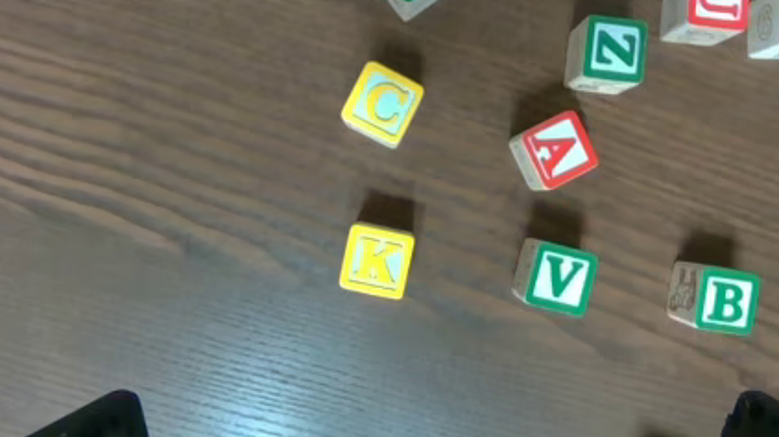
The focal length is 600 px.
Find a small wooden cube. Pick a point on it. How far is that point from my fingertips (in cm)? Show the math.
Where the fingertips would meet: at (425, 428), depth ≈ 9.5 cm
Small wooden cube: at (556, 268), depth ≈ 28.3 cm
Forward = object depth - fingertip depth = 28.3 - 9.5 = 18.8 cm
Right of the fingertips ≈ 6.0 cm
Down from the fingertips ≈ -0.9 cm
Distance = √(forward² + right² + down²) = √(18.8² + 6.0² + (-0.9)²) = 19.8 cm
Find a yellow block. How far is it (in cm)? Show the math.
Position in the image: (379, 251)
Opposite edges: (346, 254), (409, 268)
Span in pixels = √((409 - 346)² + (268 - 254)²) = 65 px
True span ≈ 3.0 cm
Depth = focal length × true span / span in pixels = 600 × 3.0 / 65 = 27.7 cm
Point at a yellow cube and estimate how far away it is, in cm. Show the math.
Position in the image: (379, 111)
Opposite edges: (367, 134), (398, 73)
Span in pixels = √((398 - 367)² + (134 - 73)²) = 68 px
True span ≈ 3.1 cm
Depth = focal length × true span / span in pixels = 600 × 3.1 / 68 = 27.4 cm
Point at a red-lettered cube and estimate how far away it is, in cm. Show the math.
Position in the image: (556, 157)
Opposite edges: (522, 169), (588, 136)
Span in pixels = √((588 - 522)² + (169 - 136)²) = 74 px
True span ≈ 3.4 cm
Depth = focal length × true span / span in pixels = 600 × 3.4 / 74 = 27.6 cm
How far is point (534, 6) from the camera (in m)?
0.31
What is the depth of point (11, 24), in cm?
29.1
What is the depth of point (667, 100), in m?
0.32
